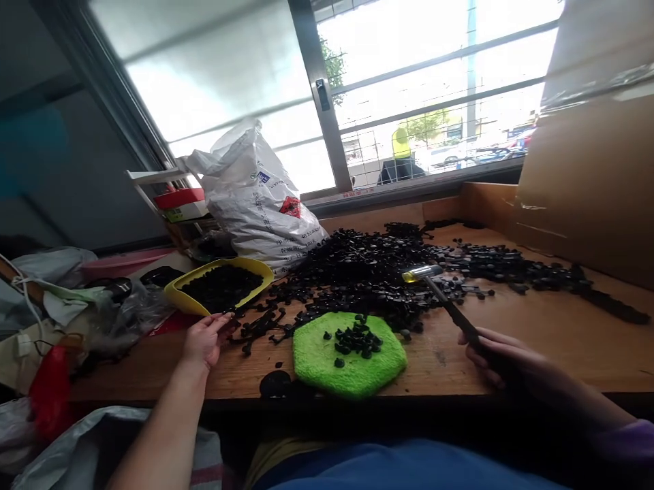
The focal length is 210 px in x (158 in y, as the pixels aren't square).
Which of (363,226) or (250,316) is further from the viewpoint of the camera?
(363,226)

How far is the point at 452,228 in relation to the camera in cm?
94.4

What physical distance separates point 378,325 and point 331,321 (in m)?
0.090

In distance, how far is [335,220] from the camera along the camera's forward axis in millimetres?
985

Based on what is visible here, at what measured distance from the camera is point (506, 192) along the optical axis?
755mm

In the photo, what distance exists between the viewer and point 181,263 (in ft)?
2.618

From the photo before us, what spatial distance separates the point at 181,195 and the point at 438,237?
3.138ft

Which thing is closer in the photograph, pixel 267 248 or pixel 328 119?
pixel 267 248

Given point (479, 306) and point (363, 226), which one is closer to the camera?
point (479, 306)

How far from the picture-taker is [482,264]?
56.2 cm

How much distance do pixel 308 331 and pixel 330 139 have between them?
2.827ft

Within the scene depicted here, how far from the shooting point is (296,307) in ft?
1.757

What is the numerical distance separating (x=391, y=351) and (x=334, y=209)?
29.56 inches

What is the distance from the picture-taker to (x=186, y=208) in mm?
727

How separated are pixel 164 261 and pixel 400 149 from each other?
1584mm

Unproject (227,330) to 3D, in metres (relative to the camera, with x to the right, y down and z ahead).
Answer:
(-0.199, 0.225, 0.398)

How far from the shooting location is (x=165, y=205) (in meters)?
0.717

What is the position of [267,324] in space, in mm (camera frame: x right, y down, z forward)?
(-145, 252, 494)

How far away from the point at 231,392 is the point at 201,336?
0.450ft

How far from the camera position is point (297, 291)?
599 mm

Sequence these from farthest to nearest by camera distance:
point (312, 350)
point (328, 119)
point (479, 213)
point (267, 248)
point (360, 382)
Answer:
point (479, 213) > point (328, 119) > point (267, 248) > point (312, 350) > point (360, 382)

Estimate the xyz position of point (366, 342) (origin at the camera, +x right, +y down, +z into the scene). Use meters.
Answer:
(0.063, 0.219, 0.372)

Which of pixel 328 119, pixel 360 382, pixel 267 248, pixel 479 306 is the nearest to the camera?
pixel 360 382
